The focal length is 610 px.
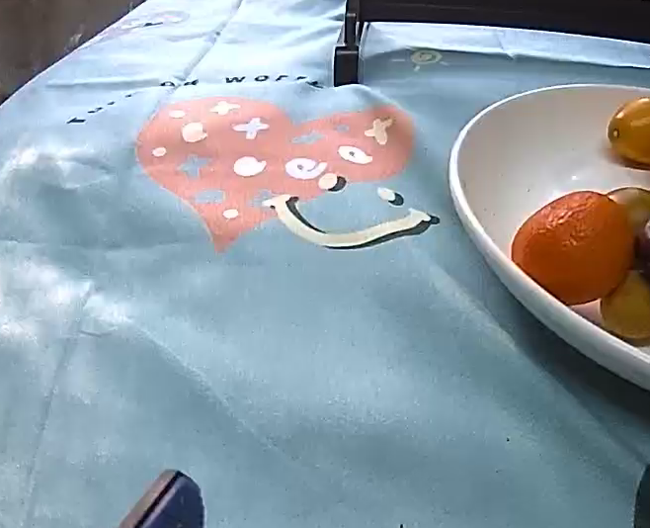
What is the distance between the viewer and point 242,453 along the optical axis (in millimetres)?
188

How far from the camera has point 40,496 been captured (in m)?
0.176

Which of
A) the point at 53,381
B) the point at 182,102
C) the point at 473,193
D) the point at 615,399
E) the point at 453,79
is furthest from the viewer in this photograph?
the point at 453,79

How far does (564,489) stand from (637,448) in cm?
2.9

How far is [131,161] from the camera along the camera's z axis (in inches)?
12.31

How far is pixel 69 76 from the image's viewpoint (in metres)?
0.431

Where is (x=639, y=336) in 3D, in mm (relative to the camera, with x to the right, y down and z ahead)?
(113, 26, 198)

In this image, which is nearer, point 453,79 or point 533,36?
point 453,79

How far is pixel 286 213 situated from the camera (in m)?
0.282

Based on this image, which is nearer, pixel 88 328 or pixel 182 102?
pixel 88 328

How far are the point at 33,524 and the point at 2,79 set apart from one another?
1.177 m

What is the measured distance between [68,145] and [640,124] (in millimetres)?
320

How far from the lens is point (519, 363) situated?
0.205 meters

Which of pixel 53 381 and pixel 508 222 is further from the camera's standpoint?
pixel 508 222

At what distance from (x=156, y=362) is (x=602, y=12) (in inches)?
16.89

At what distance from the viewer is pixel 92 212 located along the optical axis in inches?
11.30

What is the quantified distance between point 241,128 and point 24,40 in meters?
1.061

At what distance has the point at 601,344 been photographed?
0.563 ft

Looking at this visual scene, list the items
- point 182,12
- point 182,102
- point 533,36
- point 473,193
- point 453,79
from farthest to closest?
1. point 182,12
2. point 533,36
3. point 453,79
4. point 182,102
5. point 473,193

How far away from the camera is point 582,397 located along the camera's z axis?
0.189m

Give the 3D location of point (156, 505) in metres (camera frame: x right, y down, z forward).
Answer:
(-0.032, 0.042, 0.101)

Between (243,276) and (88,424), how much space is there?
0.291 ft

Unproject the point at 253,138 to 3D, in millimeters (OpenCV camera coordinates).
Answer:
(-41, -69, 333)
